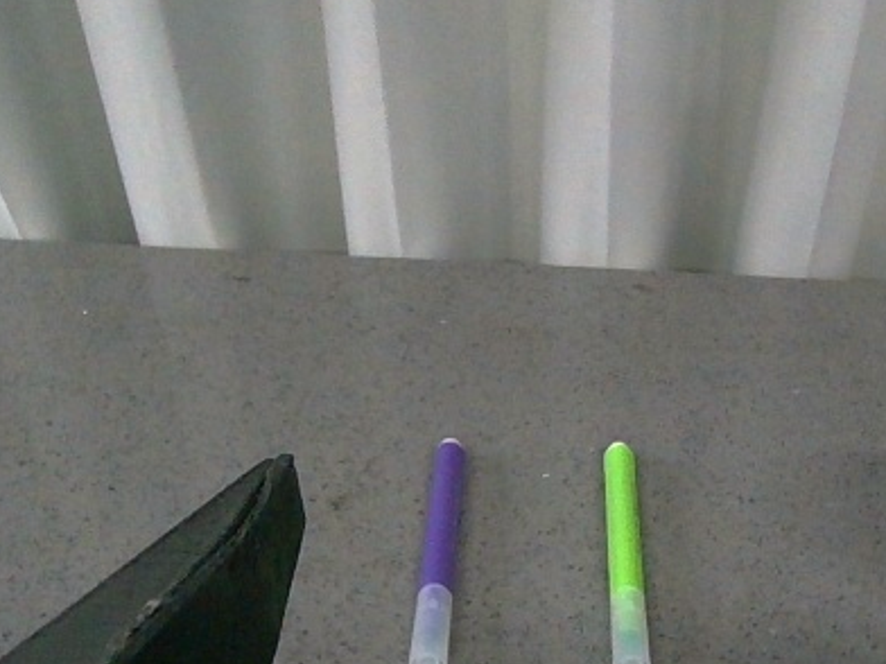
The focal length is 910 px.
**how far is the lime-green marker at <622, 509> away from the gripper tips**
349 millimeters

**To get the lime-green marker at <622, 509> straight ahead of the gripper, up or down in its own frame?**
down

